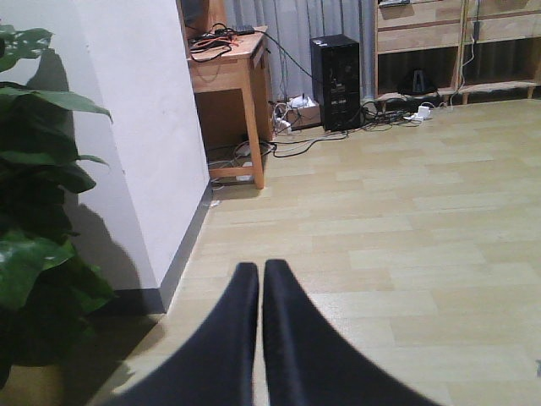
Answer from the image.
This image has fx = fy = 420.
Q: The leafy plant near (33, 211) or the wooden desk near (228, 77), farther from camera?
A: The wooden desk
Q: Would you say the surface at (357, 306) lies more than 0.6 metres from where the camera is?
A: Yes
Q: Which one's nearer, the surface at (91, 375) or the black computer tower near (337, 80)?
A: The surface at (91, 375)
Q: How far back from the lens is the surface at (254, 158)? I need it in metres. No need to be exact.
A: ~2.2 metres
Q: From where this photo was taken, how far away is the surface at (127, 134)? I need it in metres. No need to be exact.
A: ~1.3 metres
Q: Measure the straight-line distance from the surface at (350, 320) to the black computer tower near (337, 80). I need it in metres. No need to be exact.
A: ~1.9 metres
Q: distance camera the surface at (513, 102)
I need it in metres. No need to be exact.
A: ~3.1 metres
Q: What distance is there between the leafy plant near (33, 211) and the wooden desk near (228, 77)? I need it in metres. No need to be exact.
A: ~1.3 metres
